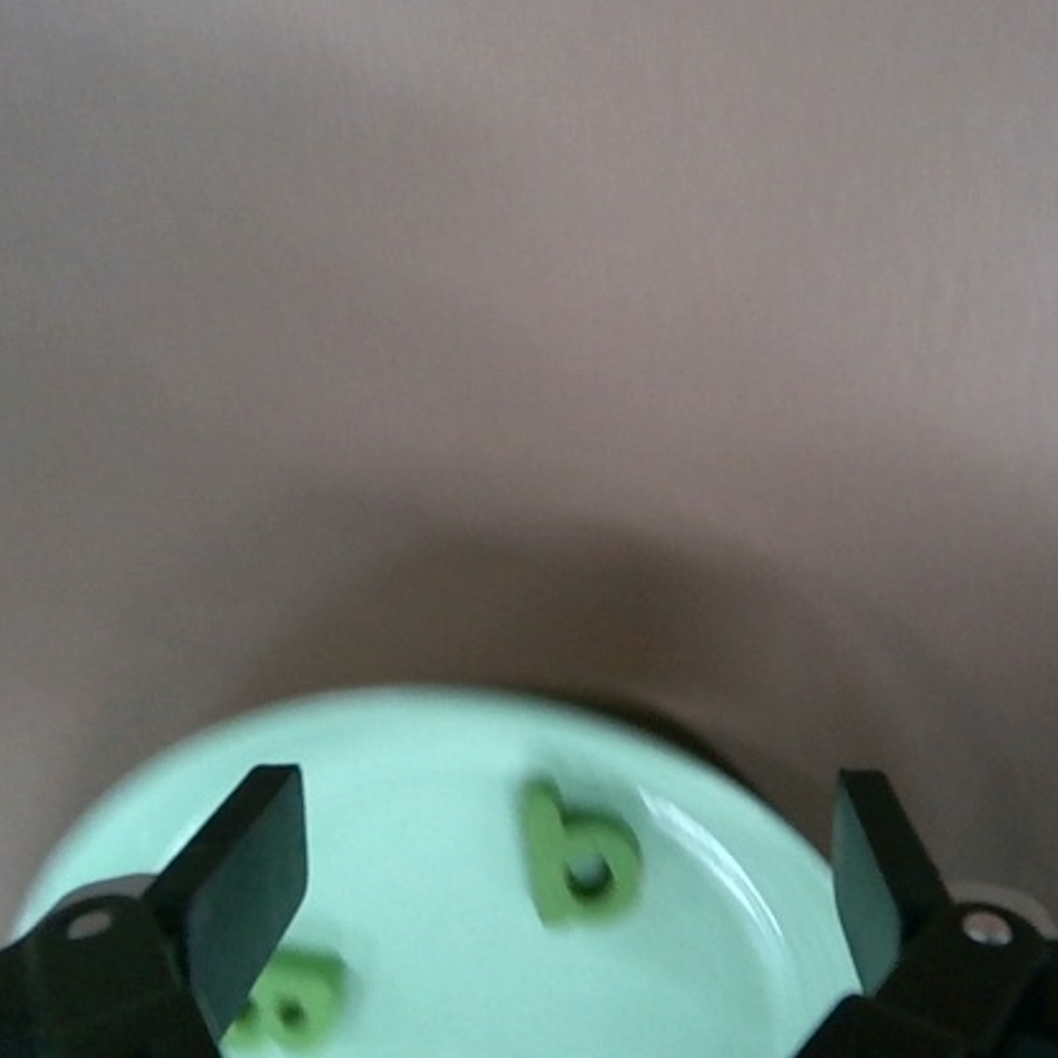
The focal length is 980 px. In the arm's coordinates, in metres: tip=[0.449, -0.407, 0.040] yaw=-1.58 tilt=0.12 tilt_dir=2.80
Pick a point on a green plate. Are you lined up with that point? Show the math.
Green plate: pixel (720, 958)
Going straight down, the gripper lands at: (592, 701)
Error right in the image ≈ 0.028 m
Error up in the image ≈ -0.061 m
Image right, in the arm's axes = (cos(yaw), sin(yaw)) = (cos(-1.58), sin(-1.58)) = (-0.009, -1.000)
Image up, in the arm's axes = (-sin(yaw), cos(yaw)) = (1.000, -0.009)
Move = error right × image right + error up × image up = 0.028 × (-0.009, -1.000) + (-0.061) × (1.000, -0.009) = (-0.061, -0.027) m
Goal = tip + move = (0.449, -0.407) + (-0.061, -0.027) = (0.388, -0.434) m
Distance to move = √((-0.061)² + (-0.027)²) = 0.067 m
Lined up (within 0.02 m)? 0.067 ≥ 0.02, so no
